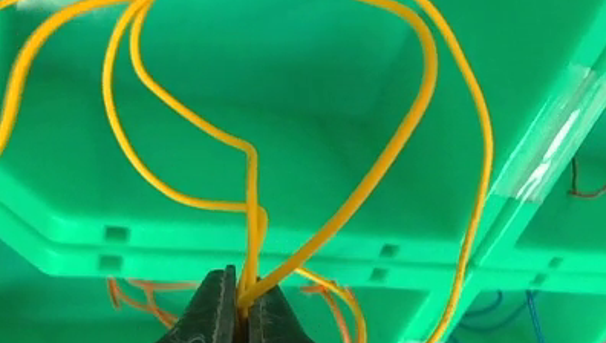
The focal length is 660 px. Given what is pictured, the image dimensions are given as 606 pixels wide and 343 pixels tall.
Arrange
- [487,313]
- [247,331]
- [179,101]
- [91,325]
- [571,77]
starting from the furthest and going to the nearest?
[487,313], [91,325], [179,101], [571,77], [247,331]

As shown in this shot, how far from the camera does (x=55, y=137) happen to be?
195 millimetres

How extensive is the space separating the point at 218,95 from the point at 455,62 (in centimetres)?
8.6

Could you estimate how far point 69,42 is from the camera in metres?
0.22

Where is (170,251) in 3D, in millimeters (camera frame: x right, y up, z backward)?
(-38, -23, -186)

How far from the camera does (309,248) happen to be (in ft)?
0.51

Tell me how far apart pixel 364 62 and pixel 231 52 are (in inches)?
2.15

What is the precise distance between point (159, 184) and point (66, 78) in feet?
0.21

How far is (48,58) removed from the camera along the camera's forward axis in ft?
0.72

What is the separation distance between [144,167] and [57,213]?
0.111 ft

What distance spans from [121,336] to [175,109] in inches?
4.88

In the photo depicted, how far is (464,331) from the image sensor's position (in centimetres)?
38.4

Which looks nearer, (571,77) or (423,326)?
(571,77)

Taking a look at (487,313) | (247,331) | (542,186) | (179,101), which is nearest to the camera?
(247,331)

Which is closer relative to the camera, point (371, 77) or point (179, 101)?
point (179, 101)

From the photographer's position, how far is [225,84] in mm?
249

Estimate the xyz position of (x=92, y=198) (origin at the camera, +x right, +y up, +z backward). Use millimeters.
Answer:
(-58, -7, -178)

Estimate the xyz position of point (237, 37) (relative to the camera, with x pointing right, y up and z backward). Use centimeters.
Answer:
(-2.4, 4.8, -24.0)

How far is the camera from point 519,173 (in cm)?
21.5

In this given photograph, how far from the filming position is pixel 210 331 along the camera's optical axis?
10.0 centimetres

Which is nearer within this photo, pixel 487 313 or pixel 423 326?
pixel 423 326

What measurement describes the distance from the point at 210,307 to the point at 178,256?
0.251 feet

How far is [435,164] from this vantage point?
0.24 meters
